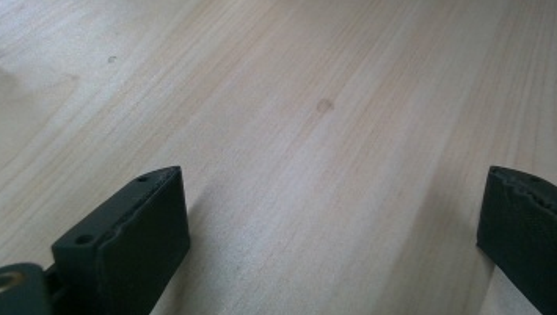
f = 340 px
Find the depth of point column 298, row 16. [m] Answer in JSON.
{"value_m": 0.147}

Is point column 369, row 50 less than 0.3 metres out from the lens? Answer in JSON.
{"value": true}

